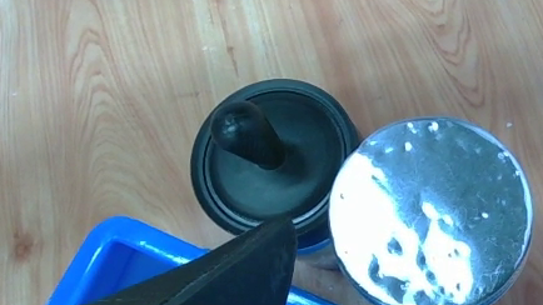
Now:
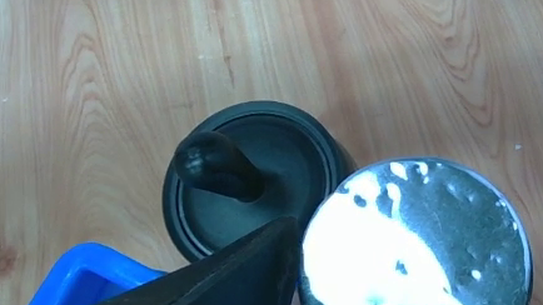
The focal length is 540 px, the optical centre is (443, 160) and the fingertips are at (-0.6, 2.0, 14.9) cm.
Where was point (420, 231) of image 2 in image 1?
[435, 180]
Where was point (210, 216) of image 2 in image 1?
[236, 184]
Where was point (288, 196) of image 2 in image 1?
[306, 165]
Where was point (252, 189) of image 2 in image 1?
[275, 156]
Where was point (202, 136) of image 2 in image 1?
[236, 105]
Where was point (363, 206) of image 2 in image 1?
[384, 160]
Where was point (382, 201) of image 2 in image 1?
[400, 155]
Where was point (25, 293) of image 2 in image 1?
[44, 276]
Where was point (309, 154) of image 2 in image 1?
[324, 126]
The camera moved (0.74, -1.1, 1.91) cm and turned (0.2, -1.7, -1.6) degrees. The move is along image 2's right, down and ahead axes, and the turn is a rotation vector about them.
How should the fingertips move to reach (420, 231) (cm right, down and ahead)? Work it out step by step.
Match in image 1: (435, 180)
Lens distortion: small
Without the rotation = (435, 180) rotated by (-0.2, 1.7, 1.6) degrees = (450, 182)
Disparity in y = 182 - 231 = -49 px
Pixels from centre = 182 - 160 = 22 px
Depth = (focal length × move down - pixels from centre × move ahead) / disparity = (540 × (-1.1) - 22 × 1.91) / (-49) = (-594 - 42.02) / (-49) = -636.02 / (-49) = 13.0 cm
Right of the camera = (x - centre x) × depth / focal length = (420 - 443) × 13.0 / 540 = -0.6 cm
Down from the camera = (y - centre y) × depth / focal length = (231 - 160) × 13.0 / 540 = 1.7 cm
Offset = (right, down, depth) - fingertips = (-0.6, 1.7, 13.0) - (-0.6, 2.0, 14.9) = (0.0, -0.3, -1.9) cm
Would the fingertips close on that exact spot? maybe
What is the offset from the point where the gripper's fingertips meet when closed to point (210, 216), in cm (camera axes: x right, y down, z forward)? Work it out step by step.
Match in image 1: (236, 184)
Lens distortion: small
Without the rotation = (236, 184) rotated by (-0.2, 1.7, 1.6) degrees = (254, 180)
Disparity in x = 254 - 210 = 44 px
Pixels from centre = 254 - 443 = -189 px
Depth = (focal length × move right - pixels from centre × move ahead) / disparity = (540 × 0.74 - (-189) × 1.91) / 44 = (399.6 - (-360.99)) / 44 = 760.59 / 44 = 17.3 cm
Right of the camera = (x - centre x) × depth / focal length = (210 - 443) × 17.3 / 540 = -7.5 cm
Down from the camera = (y - centre y) × depth / focal length = (216 - 160) × 17.3 / 540 = 1.8 cm
Offset = (right, down, depth) - fingertips = (-7.5, 1.8, 17.3) - (-0.6, 2.0, 14.9) = (-6.9, -0.2, 2.4) cm
Would the fingertips close on that exact spot? no
